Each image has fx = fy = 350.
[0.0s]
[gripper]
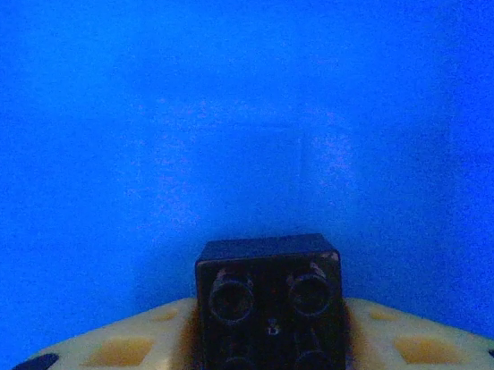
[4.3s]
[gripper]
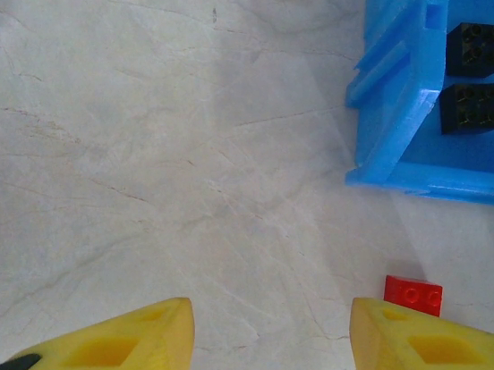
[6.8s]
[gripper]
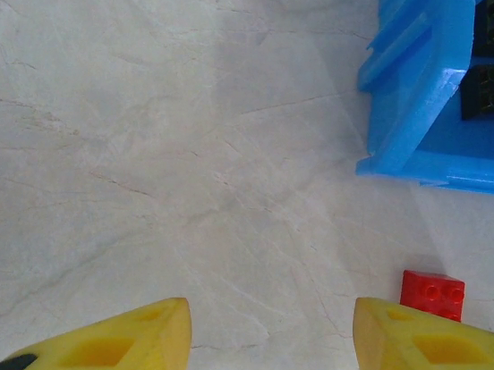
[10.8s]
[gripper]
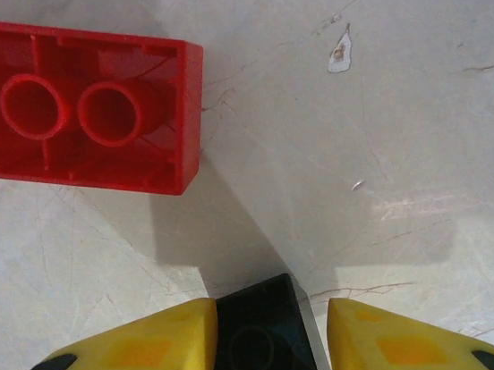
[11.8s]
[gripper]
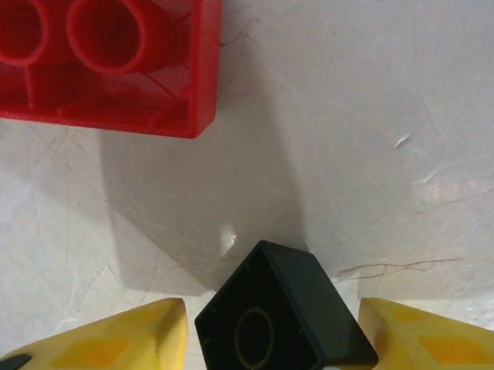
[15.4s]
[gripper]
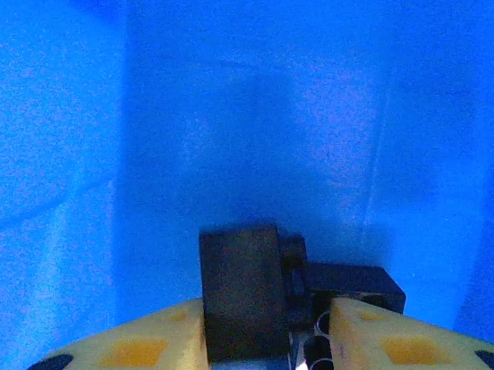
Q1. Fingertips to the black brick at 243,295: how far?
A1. 19 mm.

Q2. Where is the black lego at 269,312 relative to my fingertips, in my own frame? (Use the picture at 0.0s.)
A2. Left: 1 mm, then up: 13 mm, then back: 11 mm.

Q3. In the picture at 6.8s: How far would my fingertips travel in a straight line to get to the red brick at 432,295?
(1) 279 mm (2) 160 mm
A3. (2)

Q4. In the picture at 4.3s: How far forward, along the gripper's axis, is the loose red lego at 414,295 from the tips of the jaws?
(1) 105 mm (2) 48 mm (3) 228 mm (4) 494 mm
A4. (1)

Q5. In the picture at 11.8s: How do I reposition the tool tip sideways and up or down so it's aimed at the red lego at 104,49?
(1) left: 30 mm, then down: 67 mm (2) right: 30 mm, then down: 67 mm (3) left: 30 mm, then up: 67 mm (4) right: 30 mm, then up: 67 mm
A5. (3)

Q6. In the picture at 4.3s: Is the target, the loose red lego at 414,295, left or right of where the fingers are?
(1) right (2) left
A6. (1)

